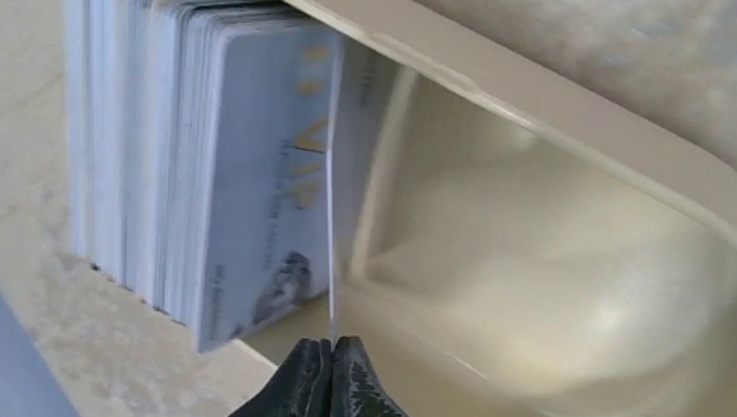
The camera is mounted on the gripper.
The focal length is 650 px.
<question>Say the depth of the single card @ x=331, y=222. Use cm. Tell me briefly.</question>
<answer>Its depth is about 18.4 cm.</answer>
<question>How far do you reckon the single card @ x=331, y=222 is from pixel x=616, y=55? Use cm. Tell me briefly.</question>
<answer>8.5 cm</answer>
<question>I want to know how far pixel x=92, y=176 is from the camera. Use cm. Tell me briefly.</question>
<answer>I'd estimate 16.8 cm.</answer>
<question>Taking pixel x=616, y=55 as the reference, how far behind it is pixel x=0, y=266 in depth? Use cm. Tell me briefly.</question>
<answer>About 17.6 cm further away.</answer>
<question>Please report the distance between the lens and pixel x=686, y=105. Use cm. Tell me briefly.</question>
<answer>14.8 cm from the camera.</answer>
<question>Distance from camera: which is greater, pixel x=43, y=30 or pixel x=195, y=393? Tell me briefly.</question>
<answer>Pixel x=195, y=393 is further away.</answer>
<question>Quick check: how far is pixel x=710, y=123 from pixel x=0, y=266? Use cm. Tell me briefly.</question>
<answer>Estimated: 32.5 cm.</answer>
